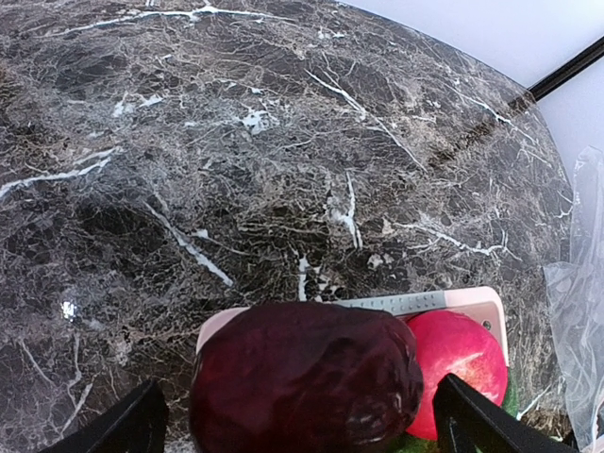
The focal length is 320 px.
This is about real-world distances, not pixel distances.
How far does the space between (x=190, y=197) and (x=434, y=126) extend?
0.997 feet

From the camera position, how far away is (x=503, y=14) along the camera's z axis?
0.423 metres

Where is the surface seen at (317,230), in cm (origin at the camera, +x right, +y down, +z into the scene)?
(1.9, 0.2, 25.9)

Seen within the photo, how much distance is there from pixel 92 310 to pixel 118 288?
2.4cm

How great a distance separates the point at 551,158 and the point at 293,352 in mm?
717

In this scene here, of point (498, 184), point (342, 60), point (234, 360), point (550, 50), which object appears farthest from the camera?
point (550, 50)

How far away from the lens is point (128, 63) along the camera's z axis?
0.242 metres

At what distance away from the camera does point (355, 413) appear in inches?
3.15

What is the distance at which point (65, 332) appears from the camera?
0.169 meters

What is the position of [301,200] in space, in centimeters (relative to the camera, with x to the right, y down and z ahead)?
(0.6, -2.2, 26.2)

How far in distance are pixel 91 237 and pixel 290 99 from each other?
21.1 centimetres

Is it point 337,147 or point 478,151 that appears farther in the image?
point 478,151

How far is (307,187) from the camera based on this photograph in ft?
0.880

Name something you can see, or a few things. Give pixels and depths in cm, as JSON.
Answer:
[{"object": "dark purple toy eggplant", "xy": [307, 377], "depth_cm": 8.4}, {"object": "round red fruit", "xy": [458, 363], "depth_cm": 13.2}]

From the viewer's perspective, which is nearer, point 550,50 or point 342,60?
point 342,60

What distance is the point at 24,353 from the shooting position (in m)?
0.152

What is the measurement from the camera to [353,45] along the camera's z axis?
360 mm

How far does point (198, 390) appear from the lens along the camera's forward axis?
90 millimetres
